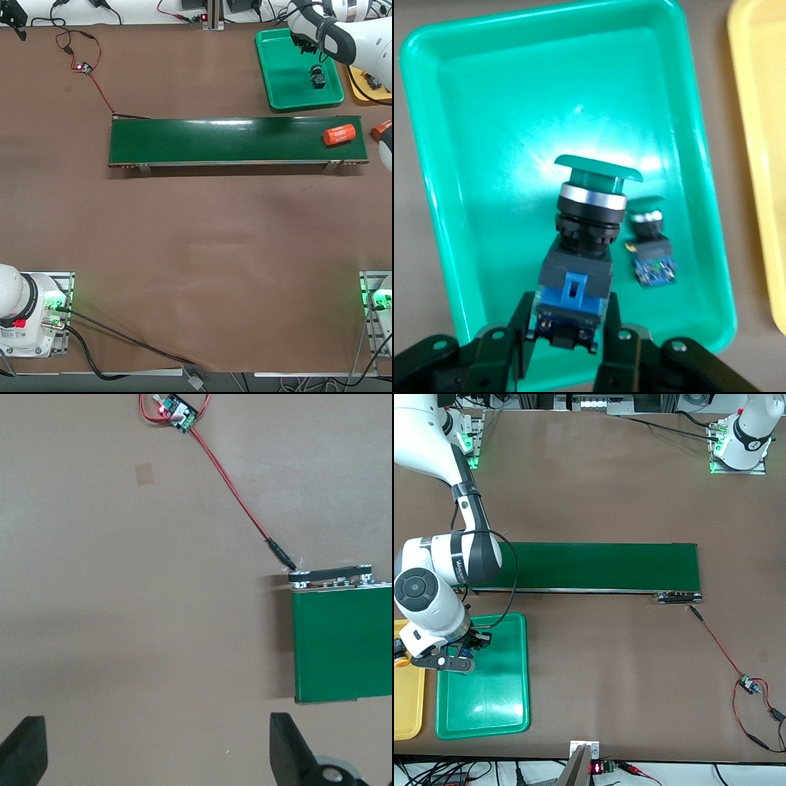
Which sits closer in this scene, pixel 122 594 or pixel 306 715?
pixel 122 594

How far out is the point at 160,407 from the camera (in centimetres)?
52.1

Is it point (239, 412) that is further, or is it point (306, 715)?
point (306, 715)

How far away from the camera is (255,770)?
0.60 metres

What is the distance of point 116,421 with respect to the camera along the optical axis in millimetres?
525

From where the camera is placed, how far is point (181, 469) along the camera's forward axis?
53.7cm

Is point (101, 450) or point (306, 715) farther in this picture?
point (306, 715)

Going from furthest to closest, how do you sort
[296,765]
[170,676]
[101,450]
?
[170,676] > [101,450] > [296,765]

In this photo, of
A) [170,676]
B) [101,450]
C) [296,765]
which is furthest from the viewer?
[170,676]

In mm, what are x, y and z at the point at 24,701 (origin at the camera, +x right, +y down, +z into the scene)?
(-263, 170, 573)

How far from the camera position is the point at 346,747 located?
0.61 m

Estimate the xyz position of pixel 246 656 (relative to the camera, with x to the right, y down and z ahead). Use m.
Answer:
(0.076, 0.099, 0.578)

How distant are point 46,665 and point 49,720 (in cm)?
8.7

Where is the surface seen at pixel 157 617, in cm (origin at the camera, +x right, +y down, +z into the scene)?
(-5.8, 4.0, 56.4)

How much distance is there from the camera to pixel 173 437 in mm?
531

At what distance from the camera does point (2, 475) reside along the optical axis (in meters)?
0.53

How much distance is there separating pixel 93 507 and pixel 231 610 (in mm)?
251

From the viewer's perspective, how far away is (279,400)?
0.53 meters

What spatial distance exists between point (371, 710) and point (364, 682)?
4.64 inches

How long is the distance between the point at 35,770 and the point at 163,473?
0.46 m

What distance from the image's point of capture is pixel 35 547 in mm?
544

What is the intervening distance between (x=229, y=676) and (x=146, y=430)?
38.0 cm

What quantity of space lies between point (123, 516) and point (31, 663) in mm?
263
